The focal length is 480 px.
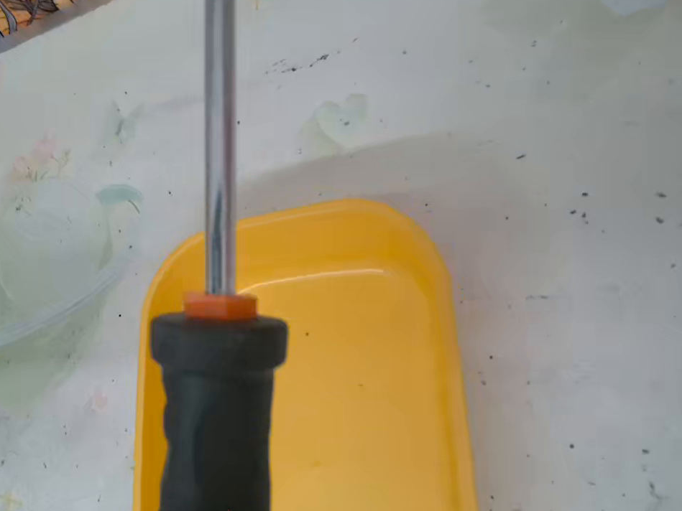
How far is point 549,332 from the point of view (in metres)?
0.27

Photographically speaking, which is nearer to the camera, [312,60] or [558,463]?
[558,463]

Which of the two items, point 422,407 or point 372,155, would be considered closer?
point 422,407

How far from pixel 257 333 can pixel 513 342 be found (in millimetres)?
215

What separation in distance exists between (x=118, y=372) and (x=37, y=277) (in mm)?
126

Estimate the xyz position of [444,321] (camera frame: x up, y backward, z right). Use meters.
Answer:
(-0.029, -0.237, 0.043)

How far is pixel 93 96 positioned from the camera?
1.306ft

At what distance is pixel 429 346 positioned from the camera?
0.920 feet

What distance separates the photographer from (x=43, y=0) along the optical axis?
0.48 meters

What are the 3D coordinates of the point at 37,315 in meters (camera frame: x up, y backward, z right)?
(-0.048, -0.363, -0.259)

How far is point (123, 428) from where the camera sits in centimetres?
31.8

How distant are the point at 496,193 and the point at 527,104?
0.05m

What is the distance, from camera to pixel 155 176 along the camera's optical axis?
14.11 inches

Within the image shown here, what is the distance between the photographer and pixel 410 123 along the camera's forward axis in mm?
315

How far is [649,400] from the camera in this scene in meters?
0.25

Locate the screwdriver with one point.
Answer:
(216, 422)

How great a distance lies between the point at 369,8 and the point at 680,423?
27.0 cm

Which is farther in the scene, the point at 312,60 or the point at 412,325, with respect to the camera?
the point at 312,60
